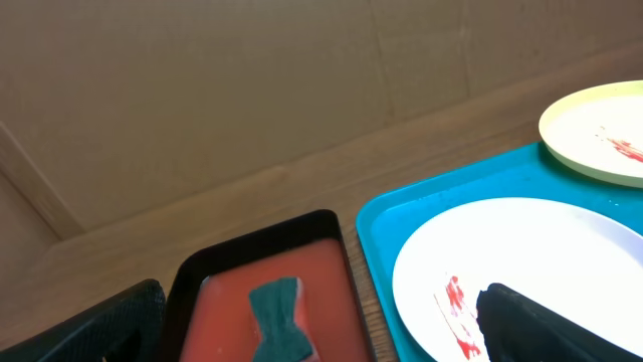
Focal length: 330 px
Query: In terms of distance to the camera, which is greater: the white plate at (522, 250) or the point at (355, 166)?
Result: point at (355, 166)
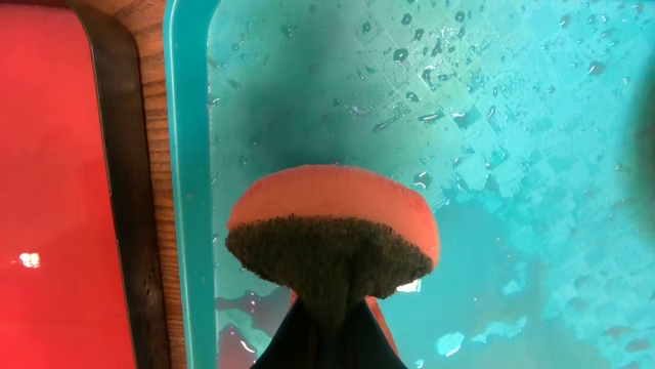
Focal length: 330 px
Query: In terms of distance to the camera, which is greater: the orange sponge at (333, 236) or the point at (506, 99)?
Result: point at (506, 99)
